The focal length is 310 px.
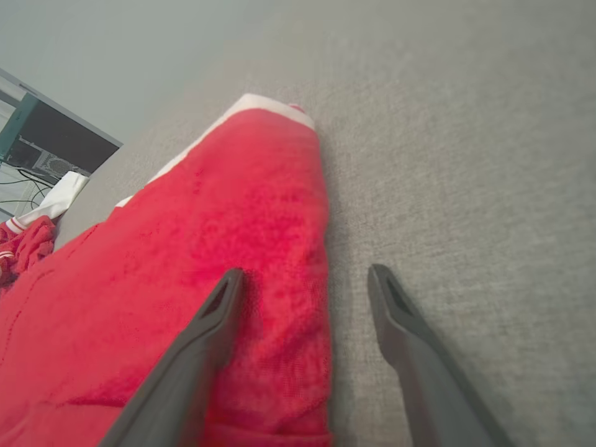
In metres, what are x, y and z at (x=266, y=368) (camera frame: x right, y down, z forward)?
(-0.009, 0.039, 0.079)

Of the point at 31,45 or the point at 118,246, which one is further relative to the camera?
the point at 31,45

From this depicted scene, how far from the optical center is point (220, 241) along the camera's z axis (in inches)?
4.17

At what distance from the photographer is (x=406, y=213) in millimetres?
92

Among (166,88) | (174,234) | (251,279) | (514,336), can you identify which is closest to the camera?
(514,336)

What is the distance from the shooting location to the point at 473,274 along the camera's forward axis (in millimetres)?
74

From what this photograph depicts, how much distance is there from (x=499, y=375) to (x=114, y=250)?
0.14 m

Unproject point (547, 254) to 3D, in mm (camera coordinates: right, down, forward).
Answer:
(56, 7, 66)

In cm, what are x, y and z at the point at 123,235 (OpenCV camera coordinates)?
(-7.4, 0.5, 13.1)

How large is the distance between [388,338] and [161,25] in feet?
2.28

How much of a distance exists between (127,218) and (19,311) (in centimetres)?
6.4

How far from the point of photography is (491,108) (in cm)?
9.0

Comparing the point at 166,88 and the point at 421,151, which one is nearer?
the point at 421,151

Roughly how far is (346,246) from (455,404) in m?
0.05

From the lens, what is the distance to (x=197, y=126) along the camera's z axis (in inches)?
9.38

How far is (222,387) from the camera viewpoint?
7.9 centimetres

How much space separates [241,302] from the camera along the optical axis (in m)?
0.09

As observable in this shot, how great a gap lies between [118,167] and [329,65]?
0.950ft

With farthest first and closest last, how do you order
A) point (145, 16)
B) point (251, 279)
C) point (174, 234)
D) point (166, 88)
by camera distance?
1. point (166, 88)
2. point (145, 16)
3. point (174, 234)
4. point (251, 279)

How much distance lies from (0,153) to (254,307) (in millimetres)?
1477

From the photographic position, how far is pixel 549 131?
7.7 centimetres

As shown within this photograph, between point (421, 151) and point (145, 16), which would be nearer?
point (421, 151)

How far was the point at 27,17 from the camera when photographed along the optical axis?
57.3cm
